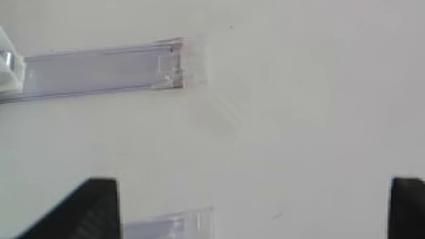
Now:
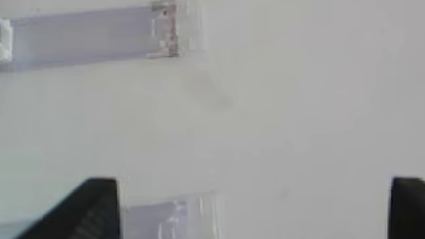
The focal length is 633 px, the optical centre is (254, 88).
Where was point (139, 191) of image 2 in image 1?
[137, 209]
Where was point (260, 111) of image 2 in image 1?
[260, 134]
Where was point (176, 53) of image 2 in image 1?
[180, 85]
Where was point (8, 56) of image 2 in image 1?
[19, 87]
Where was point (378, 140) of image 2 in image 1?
[378, 161]
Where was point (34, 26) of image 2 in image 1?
[46, 63]
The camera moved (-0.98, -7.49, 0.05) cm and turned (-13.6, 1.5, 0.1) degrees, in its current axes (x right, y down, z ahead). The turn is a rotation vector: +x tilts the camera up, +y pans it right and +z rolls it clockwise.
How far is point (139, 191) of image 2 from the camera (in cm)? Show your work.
Same point in image 1: (137, 209)
Lens distortion: small
With the camera's turn undone = (137, 209) rotated by (13.6, -1.5, -0.1) degrees = (122, 58)
Disparity in y = 58 - 191 = -133 px
Pixels from centre = 58 - 88 = -30 px
Depth = (focal length · move down - pixels from centre · move ahead) / disparity = (633 · (-7.49) - (-30) · 0.05) / (-133) = (-4741.17 - (-1.5)) / (-133) = -4739.67 / (-133) = 35.6 cm
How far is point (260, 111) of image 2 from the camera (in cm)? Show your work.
Same point in image 1: (260, 134)
Lens distortion: small
With the camera's turn undone = (260, 134) rotated by (13.6, -1.5, -0.1) degrees = (243, -17)
Disparity in y = -17 - 111 = -128 px
Pixels from centre = -17 - 88 = -105 px
Depth = (focal length · move down - pixels from centre · move ahead) / disparity = (633 · (-7.49) - (-105) · 0.05) / (-128) = (-4741.17 - (-5.25)) / (-128) = -4735.92 / (-128) = 37.0 cm
